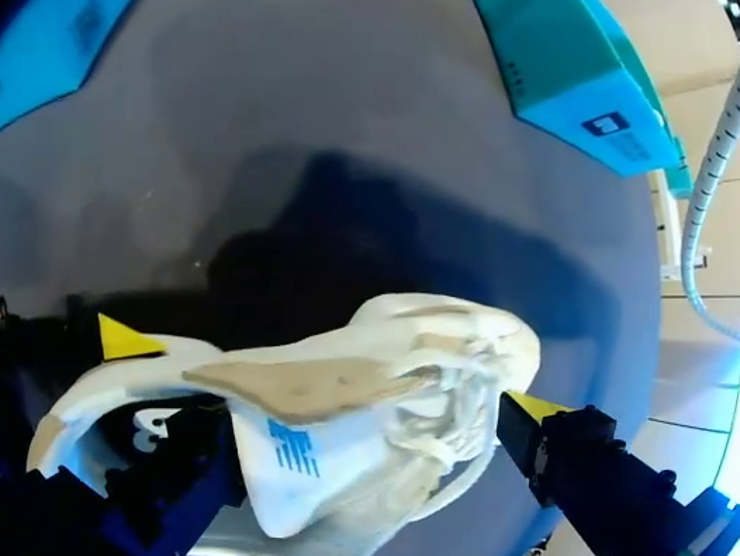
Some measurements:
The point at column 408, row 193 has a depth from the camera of 8.0 in.
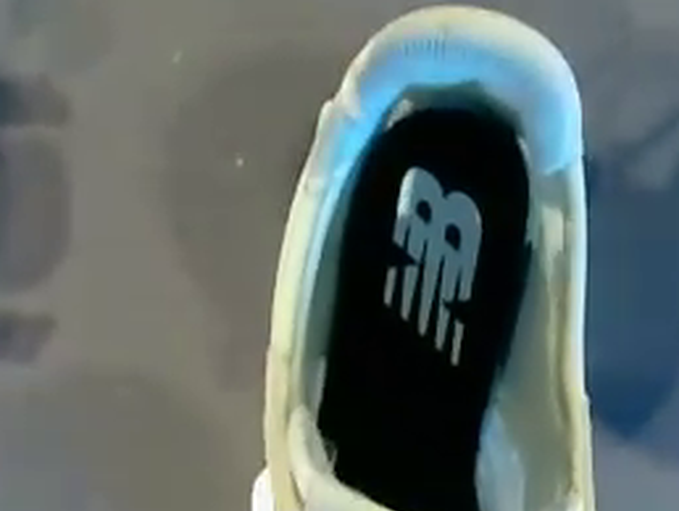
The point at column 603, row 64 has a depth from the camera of 8.0 in.
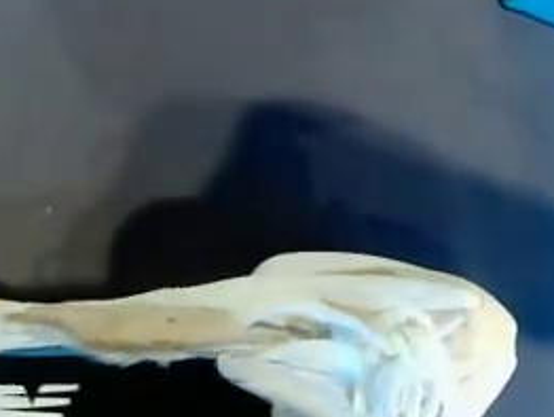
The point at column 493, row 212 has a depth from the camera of 9.8 in.
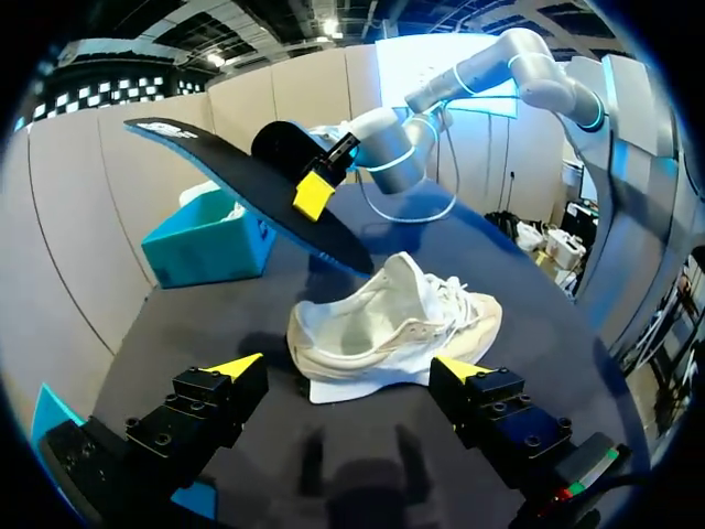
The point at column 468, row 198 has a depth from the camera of 83.8 in.
